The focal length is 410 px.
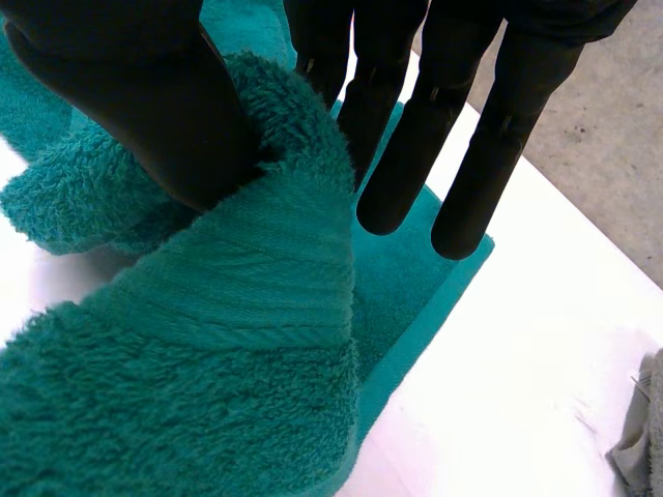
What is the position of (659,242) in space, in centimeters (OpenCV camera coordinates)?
(44.2, -0.3, 53.9)

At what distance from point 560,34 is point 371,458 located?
0.179 metres

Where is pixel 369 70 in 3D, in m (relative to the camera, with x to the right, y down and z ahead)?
(0.013, -0.054, 0.127)

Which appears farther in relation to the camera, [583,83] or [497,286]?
[583,83]

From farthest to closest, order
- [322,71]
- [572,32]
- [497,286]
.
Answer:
[497,286] → [322,71] → [572,32]

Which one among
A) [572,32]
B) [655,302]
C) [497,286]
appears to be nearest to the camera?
[572,32]

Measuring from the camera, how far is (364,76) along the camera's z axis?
0.418 feet

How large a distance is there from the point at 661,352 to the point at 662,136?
30.9 centimetres

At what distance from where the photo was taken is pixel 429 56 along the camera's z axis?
0.386 ft

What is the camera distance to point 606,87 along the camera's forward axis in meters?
0.535

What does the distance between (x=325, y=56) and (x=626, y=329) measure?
16.99 inches

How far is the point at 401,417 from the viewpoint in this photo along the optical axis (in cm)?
21.0

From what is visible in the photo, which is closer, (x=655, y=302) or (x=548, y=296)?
(x=548, y=296)

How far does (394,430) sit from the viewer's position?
0.203m

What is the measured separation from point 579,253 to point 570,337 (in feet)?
0.597

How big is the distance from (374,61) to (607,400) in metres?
0.320

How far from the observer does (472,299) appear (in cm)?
30.6

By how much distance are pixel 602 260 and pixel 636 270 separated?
88 mm

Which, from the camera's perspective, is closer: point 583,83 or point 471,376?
point 471,376

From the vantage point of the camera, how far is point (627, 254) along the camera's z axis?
0.566 meters

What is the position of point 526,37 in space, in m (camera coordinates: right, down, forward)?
(0.047, -0.049, 0.096)

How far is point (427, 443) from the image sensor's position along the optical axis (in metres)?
0.208

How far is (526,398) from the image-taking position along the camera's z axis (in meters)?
0.263
